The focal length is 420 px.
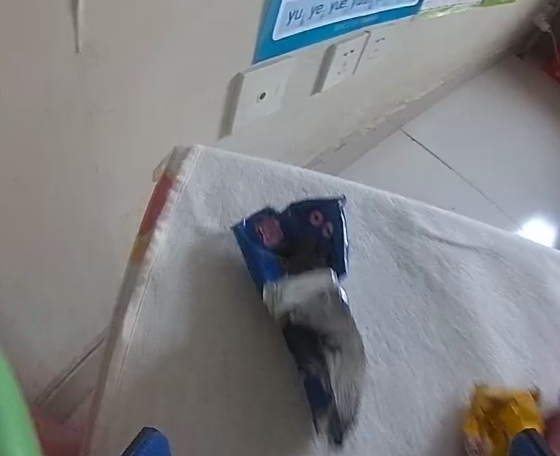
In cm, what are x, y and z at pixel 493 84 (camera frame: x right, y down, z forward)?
(81.3, -61.6, 146.4)

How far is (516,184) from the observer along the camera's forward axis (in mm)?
1104

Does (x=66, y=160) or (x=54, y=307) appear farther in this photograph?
(x=54, y=307)

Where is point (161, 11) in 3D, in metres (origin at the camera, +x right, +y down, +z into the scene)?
(-0.094, -0.169, 0.286)

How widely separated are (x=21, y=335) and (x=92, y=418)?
0.941 feet

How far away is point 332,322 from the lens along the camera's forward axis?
142 millimetres

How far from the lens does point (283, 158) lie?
67.6 centimetres

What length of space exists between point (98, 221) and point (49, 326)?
132 millimetres

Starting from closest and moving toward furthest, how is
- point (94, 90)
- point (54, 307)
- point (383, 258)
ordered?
point (383, 258) < point (94, 90) < point (54, 307)

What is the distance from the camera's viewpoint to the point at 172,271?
0.205 meters

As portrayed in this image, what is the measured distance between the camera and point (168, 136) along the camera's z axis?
406 mm

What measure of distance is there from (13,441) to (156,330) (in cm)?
8.6

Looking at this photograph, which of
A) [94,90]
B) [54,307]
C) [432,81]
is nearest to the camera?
[94,90]

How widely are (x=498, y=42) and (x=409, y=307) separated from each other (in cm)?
156.3

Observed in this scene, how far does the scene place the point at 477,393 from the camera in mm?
191

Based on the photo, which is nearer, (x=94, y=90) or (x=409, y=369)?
(x=409, y=369)

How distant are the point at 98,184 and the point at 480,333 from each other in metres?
0.333

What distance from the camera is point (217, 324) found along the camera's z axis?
0.639 ft

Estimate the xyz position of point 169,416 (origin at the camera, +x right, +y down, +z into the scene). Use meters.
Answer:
(-0.050, 0.078, 0.164)

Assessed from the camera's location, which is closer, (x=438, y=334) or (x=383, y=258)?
(x=438, y=334)

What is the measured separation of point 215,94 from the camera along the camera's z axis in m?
0.421

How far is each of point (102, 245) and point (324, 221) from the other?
0.299m

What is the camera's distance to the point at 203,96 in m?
0.407
